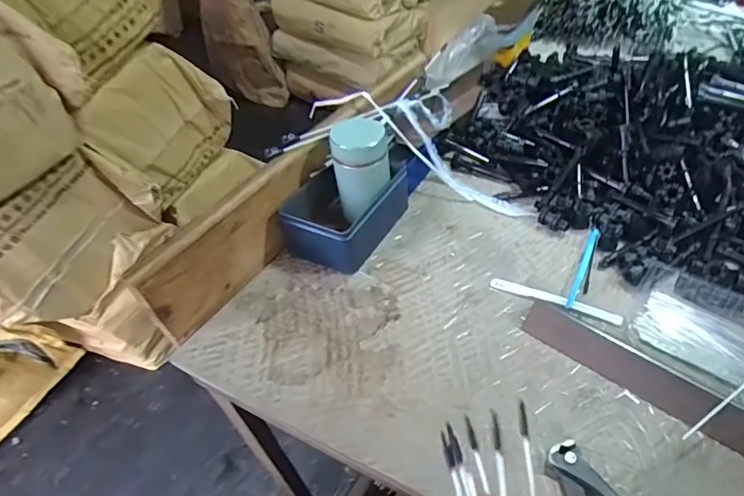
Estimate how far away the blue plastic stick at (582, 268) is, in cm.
55.5
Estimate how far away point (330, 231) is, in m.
0.57
